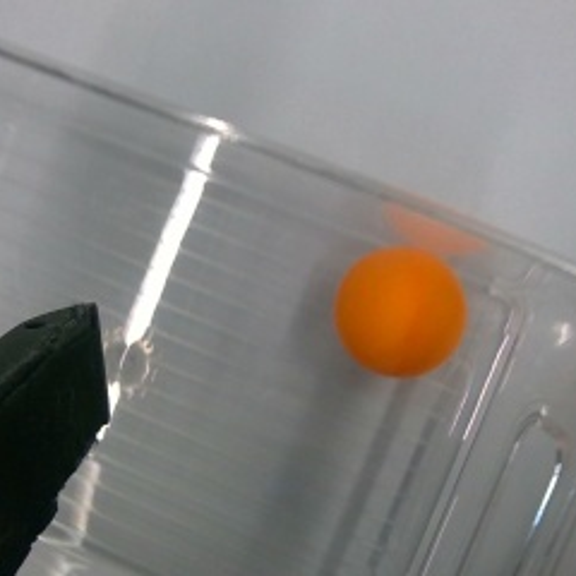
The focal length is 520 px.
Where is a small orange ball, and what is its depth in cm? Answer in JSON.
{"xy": [402, 301], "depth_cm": 14.9}
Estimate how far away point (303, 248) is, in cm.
19.5
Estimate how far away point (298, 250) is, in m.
0.195
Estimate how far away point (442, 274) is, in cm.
15.4
